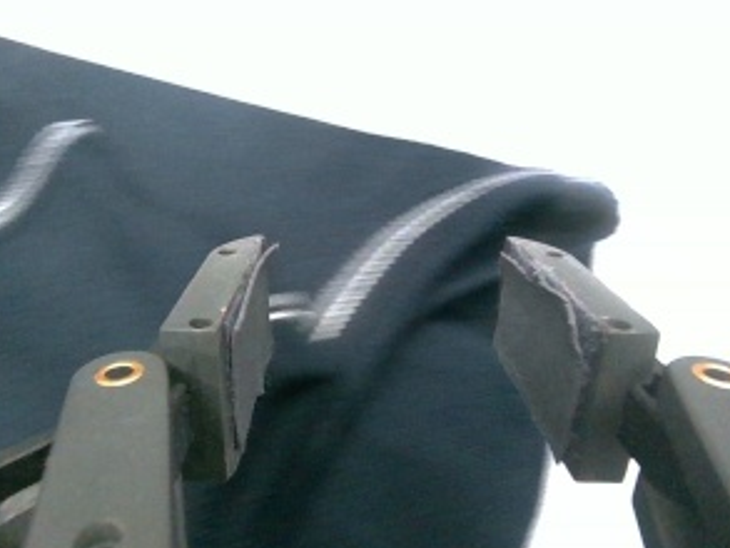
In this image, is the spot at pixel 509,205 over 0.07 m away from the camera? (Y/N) Y
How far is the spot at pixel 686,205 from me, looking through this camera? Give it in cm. 20.5 cm
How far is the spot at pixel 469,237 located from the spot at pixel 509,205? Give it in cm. 1.7 cm
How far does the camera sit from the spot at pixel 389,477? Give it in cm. 11.8 cm
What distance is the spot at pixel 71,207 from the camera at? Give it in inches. 7.3 in
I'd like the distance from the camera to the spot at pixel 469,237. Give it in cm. 15.6 cm
